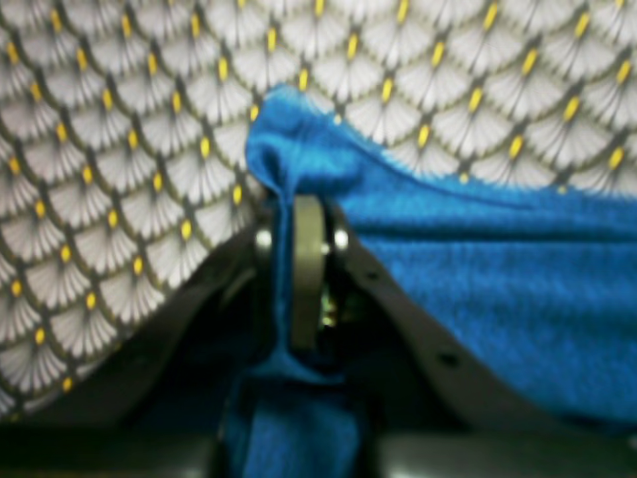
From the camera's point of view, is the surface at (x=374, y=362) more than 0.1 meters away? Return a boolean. false
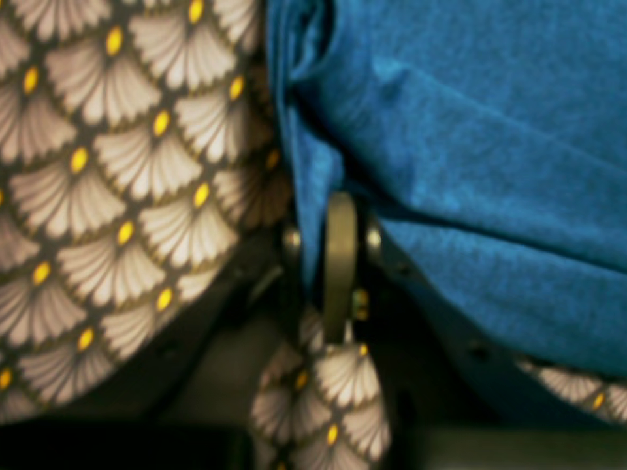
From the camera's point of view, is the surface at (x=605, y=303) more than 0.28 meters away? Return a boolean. false
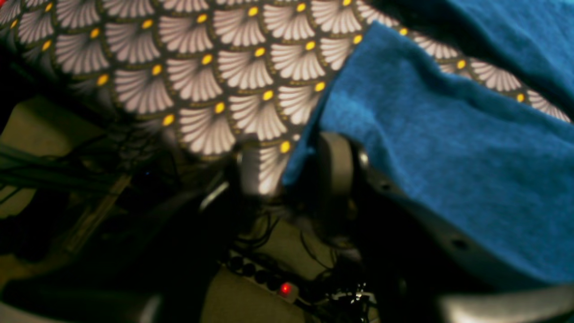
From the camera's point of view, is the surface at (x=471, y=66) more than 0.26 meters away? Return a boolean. false
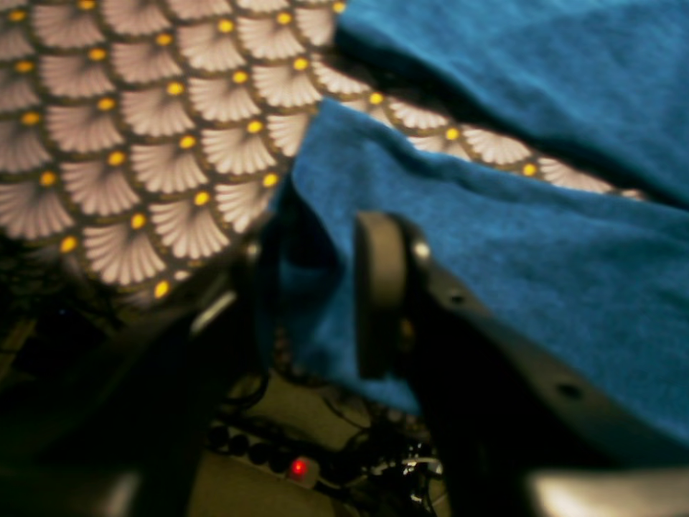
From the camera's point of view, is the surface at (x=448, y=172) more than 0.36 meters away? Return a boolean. false
